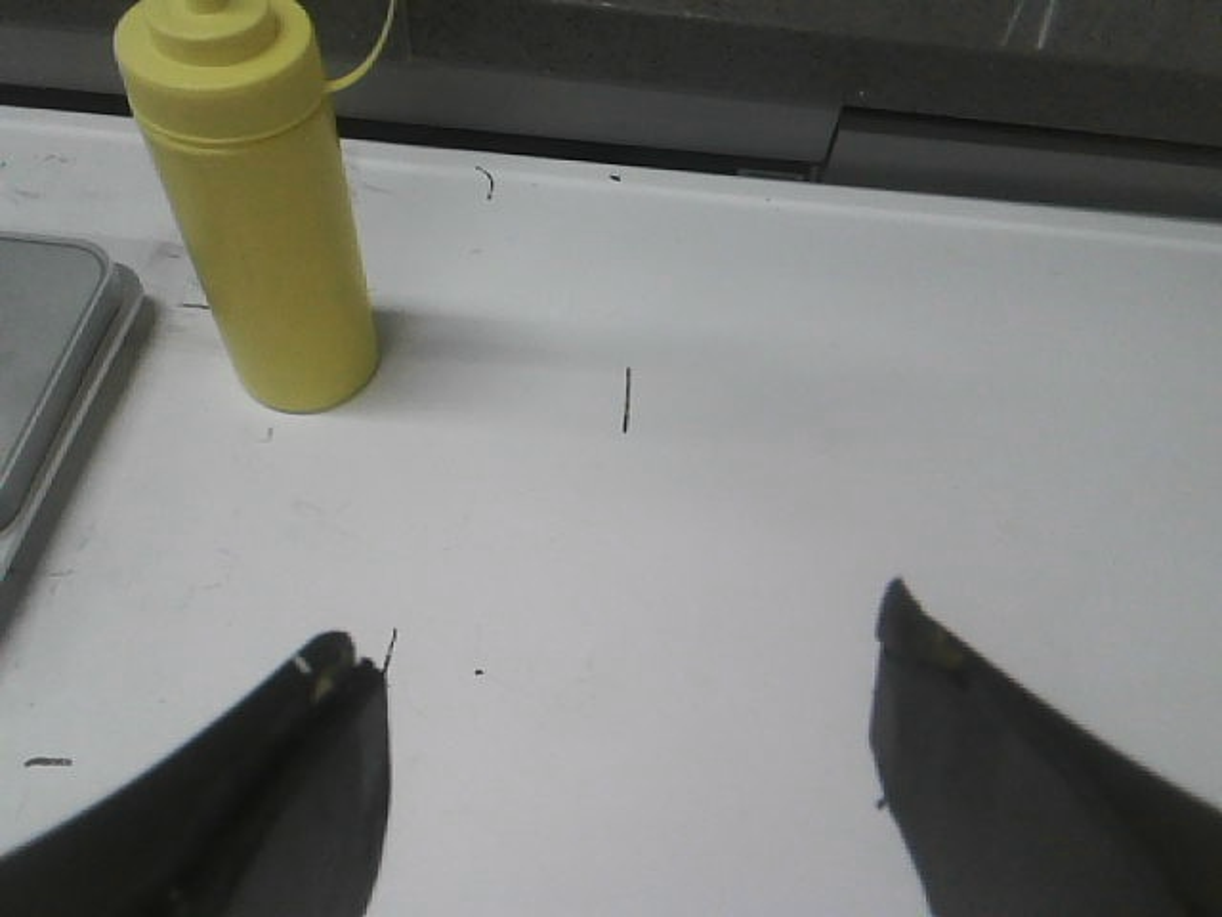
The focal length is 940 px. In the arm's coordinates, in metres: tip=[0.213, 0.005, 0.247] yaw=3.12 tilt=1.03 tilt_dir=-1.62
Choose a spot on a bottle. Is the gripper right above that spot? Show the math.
Bottle: at (268, 251)
Where the gripper would land: below the picture
Gap right in the picture ≈ -0.117 m
Gap up in the picture ≈ 0.211 m
Picture right, in the arm's axes = (cos(yaw), sin(yaw)) = (cos(3.12), sin(3.12)) = (-1.000, 0.022)
Picture up, in the arm's axes = (-sin(yaw), cos(yaw)) = (-0.022, -1.000)
Move = gap right · picture right + gap up · picture up = -0.117 · (-1.000, 0.022) + 0.211 · (-0.022, -1.000) = (0.112, -0.214) m
New position = tip + move = (0.213, 0.005) + (0.112, -0.214) = (0.325, -0.209) m
Distance to move = √(0.112² + (-0.214)²) = 0.242 m
Lined up (within 0.02 m)? 0.242 ≥ 0.02, so no
